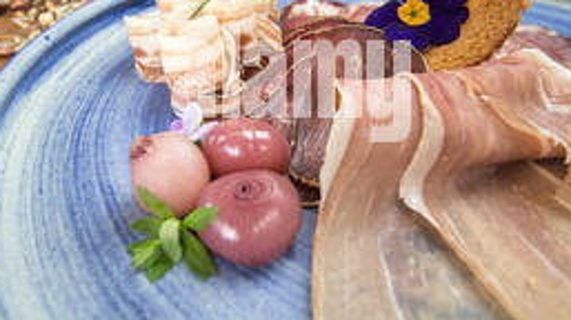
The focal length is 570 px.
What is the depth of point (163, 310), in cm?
12.5
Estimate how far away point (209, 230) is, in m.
0.138
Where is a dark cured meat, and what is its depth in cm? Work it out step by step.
Pixel: (314, 87)
Endpoints: (283, 132), (367, 27)
Size in the image = √((367 - 283)² + (132 - 27)²) = 134 px
True size ≈ 4.3 cm
Distance = focal length × true size / size in the image = 570 × 4.3 / 134 = 18.3 cm
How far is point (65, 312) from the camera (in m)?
0.121
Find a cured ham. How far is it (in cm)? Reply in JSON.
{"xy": [558, 236], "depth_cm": 14.8}
